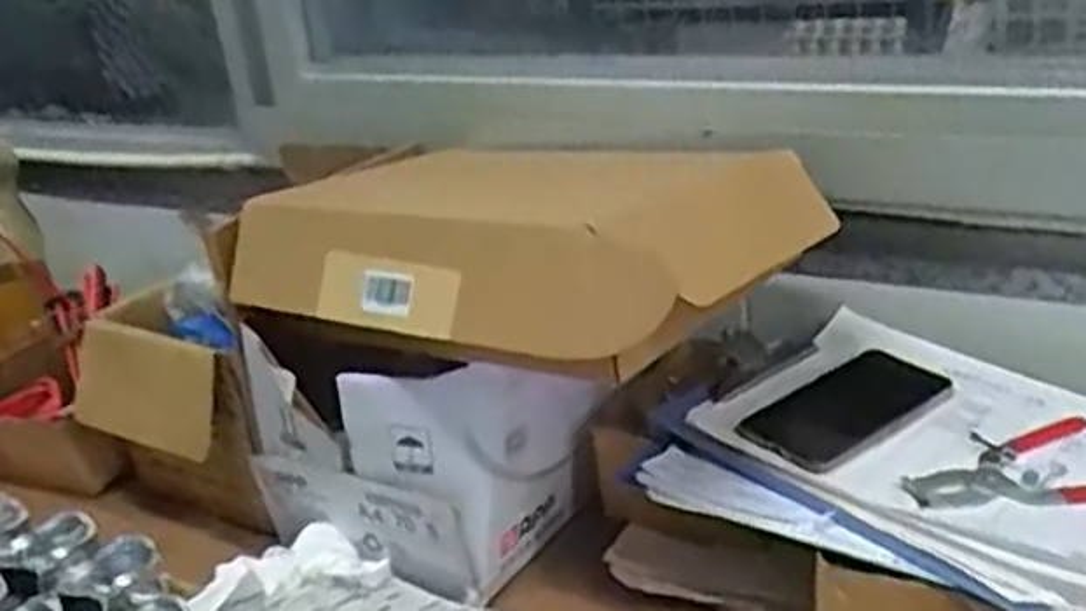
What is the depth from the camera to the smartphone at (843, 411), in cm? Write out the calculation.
Edge pixels: (735, 431), (951, 381)
Physical span across the view ≈ 16.5 cm
Span in pixels = √((951 − 735)² + (431 − 381)²) = 222 px
Focal length ≈ 1130 px
Depth = focal length × physical span ÷ span in pixels = 1130 × 16.5 ÷ 222 = 84.0 cm
